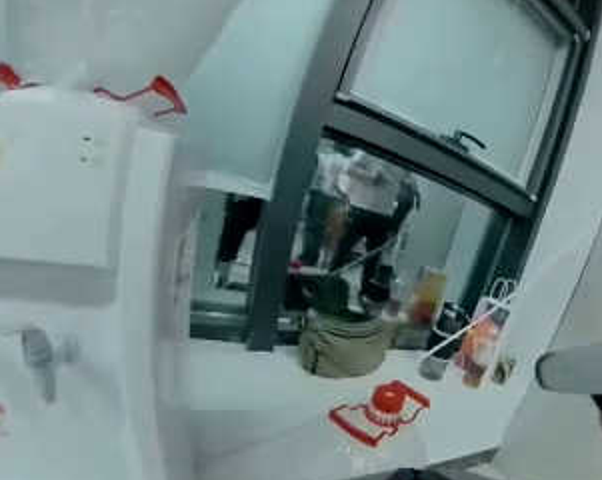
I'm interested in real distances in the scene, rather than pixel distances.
The direct distance between pixel (229,405) and pixel (211,267) works out to 17.7 inches.
In camera coordinates, pixel (211,267) has a depth of 38.1 inches.
The segment joining pixel (511,409) and pixel (413,213) has a length of 34.4 inches.
Looking through the camera, pixel (217,311) is about 38.4 inches away.
Between pixel (229,405) and pixel (511,409), the object deeper in the scene is pixel (511,409).
The Euclidean distance from pixel (471,449) to pixel (217,311) measures 41.2 inches.
